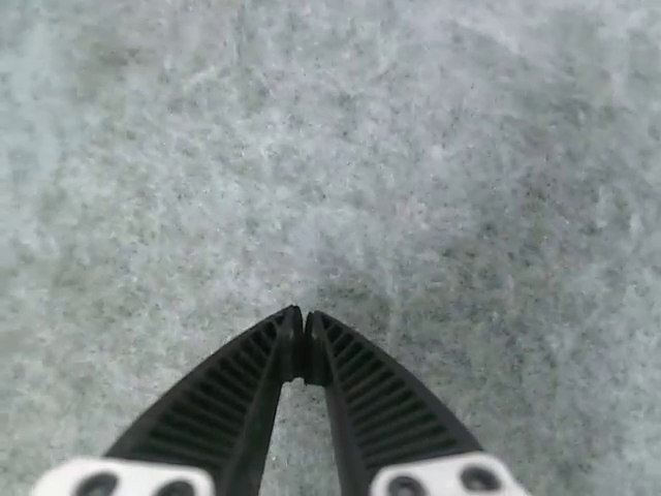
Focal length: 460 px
The spot at [501, 207] and the spot at [461, 445] differ in depth, and the closer of them is the spot at [461, 445].
The range from the camera to the spot at [134, 19] is 148 millimetres.
In this image, the depth of the spot at [30, 132] is roughly 142 millimetres.
The real-world distance between the spot at [48, 233] and the spot at [84, 443] is approximately 62 millimetres.
The actual distance between the spot at [19, 183] and the spot at [134, 19] is close to 62 millimetres.
Seen from the camera, the spot at [19, 183] lies at a depth of 140 millimetres.
In this image, the depth of the spot at [48, 233] is roughly 139 millimetres.
From the viewpoint of this photo, the spot at [84, 443] is 134 millimetres away.
